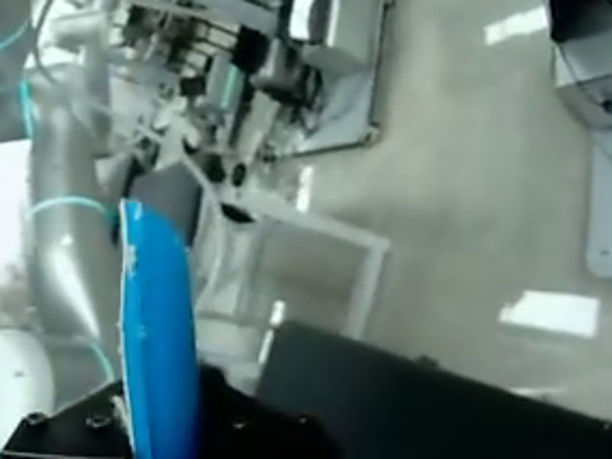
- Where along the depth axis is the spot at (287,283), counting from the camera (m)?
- 2.12 m
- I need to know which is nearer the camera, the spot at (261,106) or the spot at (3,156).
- The spot at (261,106)
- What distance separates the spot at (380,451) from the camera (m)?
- 0.43 m
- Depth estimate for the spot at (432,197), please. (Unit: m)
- 1.48 m
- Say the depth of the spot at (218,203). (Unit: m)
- 1.27 m
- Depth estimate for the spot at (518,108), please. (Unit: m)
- 1.23 m
